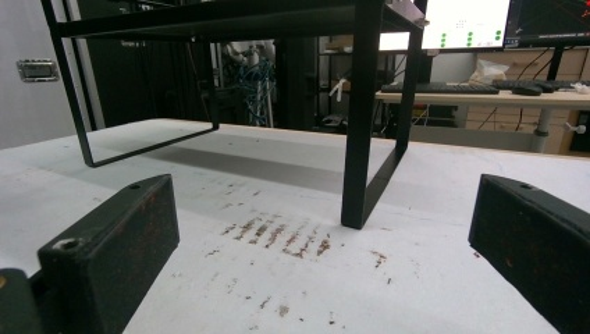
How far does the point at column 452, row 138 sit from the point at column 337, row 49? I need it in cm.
180 centimeters
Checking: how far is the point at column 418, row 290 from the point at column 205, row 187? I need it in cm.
20 centimeters
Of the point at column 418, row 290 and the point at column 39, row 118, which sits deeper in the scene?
The point at column 39, row 118
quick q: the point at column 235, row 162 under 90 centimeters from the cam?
Yes
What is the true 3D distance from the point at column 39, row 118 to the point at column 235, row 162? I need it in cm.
169 centimeters
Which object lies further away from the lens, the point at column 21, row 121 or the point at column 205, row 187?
The point at column 21, row 121
